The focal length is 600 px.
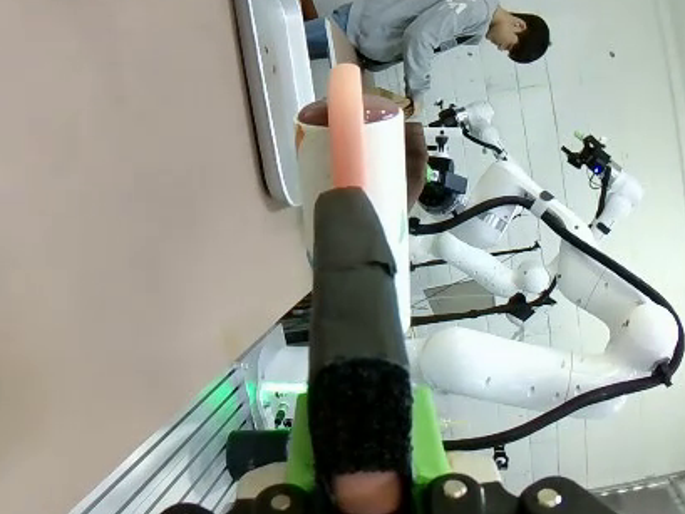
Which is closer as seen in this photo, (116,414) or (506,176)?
(116,414)

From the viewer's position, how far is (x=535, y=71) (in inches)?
157.25

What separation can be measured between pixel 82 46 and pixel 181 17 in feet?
0.664

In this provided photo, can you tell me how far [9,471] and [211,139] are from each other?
0.423 meters

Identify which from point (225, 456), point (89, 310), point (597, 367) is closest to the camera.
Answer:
point (89, 310)

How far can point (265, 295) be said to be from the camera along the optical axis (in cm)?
73.8

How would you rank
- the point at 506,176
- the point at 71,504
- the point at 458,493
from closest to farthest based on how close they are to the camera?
the point at 458,493, the point at 71,504, the point at 506,176

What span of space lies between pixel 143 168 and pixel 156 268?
83 mm

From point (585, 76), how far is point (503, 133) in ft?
2.433

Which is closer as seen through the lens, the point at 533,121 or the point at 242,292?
the point at 242,292

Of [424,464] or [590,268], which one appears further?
[590,268]

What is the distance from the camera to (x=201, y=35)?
0.629 meters

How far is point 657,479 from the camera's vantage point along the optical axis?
411.9cm

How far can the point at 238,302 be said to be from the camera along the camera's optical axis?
64.8cm

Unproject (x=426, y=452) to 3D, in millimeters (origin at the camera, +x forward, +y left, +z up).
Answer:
(123, -18, -42)

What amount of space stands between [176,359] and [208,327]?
0.076 m

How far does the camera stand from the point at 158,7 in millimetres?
526

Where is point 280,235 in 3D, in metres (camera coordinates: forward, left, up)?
(0.832, 0.086, 0.030)

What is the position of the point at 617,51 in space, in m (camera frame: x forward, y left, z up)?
(3.872, -1.959, 1.493)

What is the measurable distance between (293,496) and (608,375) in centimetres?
97.8

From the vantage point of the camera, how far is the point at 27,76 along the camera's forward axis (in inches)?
13.22

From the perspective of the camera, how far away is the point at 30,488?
0.958 ft

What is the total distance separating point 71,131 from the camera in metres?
0.379
